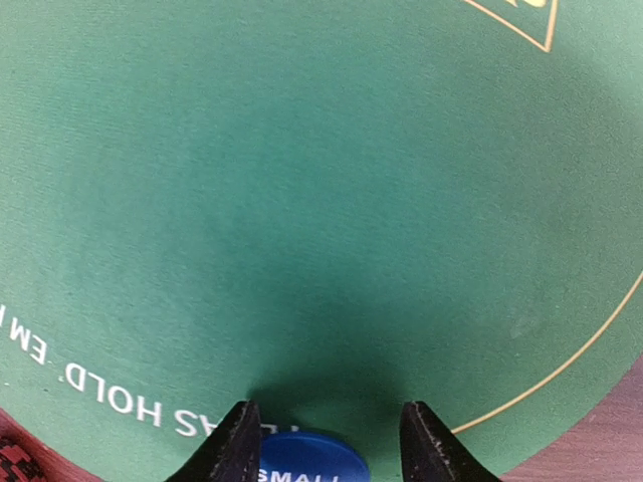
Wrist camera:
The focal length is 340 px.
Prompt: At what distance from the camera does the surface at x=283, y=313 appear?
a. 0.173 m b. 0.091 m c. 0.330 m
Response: b

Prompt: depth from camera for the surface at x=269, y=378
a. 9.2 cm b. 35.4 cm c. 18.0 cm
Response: a

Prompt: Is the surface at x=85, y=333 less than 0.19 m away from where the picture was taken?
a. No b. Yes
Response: b

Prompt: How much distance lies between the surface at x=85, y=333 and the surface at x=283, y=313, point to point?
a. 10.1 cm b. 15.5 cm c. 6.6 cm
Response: c

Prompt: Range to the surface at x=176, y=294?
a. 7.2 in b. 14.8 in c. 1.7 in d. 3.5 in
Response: d

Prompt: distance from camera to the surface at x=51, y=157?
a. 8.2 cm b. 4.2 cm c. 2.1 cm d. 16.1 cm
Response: a

